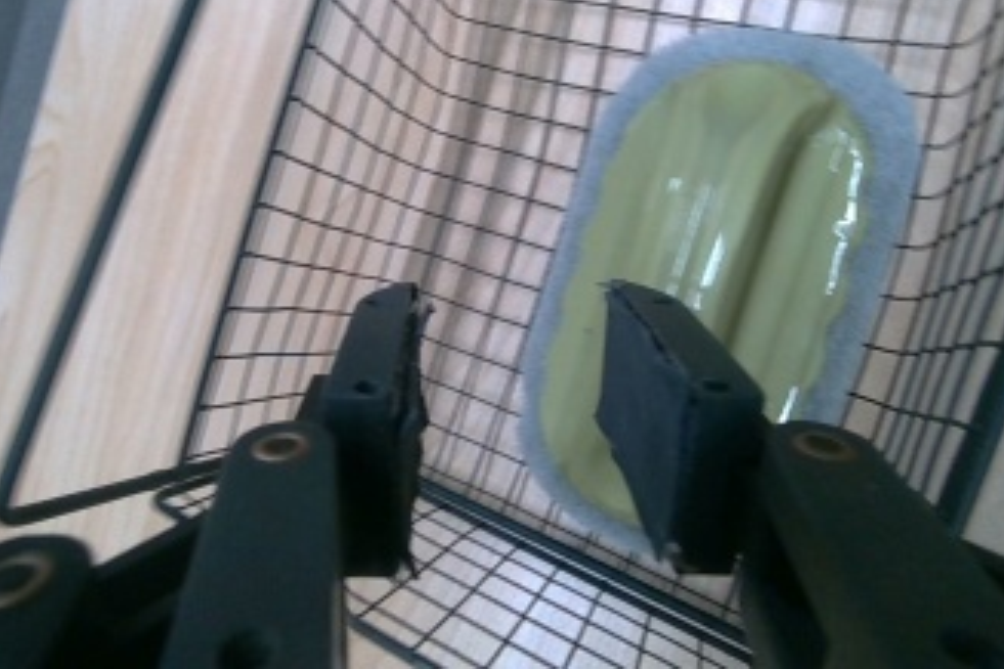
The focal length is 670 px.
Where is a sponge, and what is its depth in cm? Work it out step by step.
Location: (732, 222)
Edge pixels: (560, 243), (867, 340)
Span in pixels = sqrt((867 - 560)**2 + (340 - 243)**2) = 322 px
True span ~ 7.8 cm
Depth = focal length * true span / span in pixels = 670 * 7.8 / 322 = 16.2 cm
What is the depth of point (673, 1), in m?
0.198
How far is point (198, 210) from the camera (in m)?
0.270
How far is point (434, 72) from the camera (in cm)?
23.0
